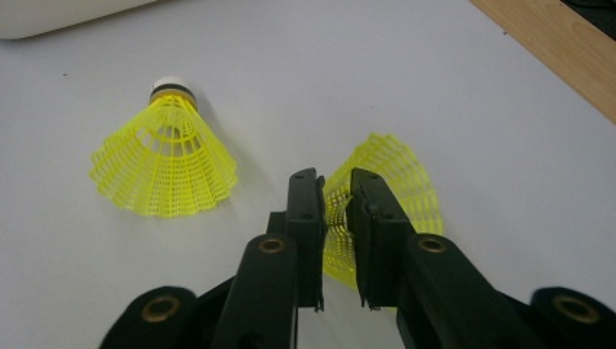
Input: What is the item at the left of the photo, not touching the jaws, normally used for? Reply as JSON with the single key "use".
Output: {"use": "being hit back and forth with rackets in badminton"}
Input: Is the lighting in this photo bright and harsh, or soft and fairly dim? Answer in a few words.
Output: Soft and fairly dim
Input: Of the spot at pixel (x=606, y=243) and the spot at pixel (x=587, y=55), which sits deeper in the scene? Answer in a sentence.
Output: The spot at pixel (x=587, y=55) is further.
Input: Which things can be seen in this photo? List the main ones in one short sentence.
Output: Two yellow shuttlecocks, a black gripper, a pale surface, a wood-look strip and part of an off-white object are in view.
